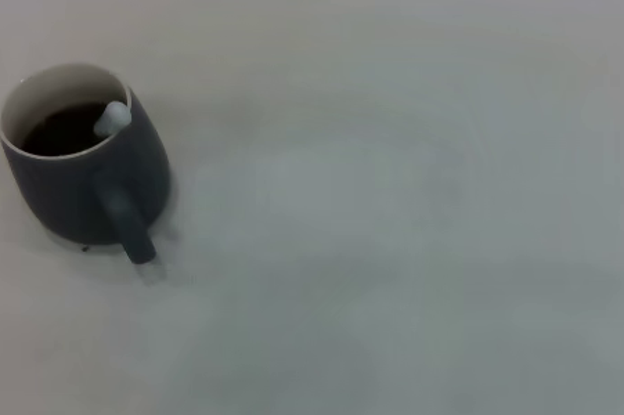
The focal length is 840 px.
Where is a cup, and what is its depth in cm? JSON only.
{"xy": [83, 161], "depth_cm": 49.6}
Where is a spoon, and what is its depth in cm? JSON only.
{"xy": [112, 121], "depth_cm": 50.8}
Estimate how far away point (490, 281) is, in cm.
54.7
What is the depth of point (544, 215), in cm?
57.4
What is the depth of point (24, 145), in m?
0.534
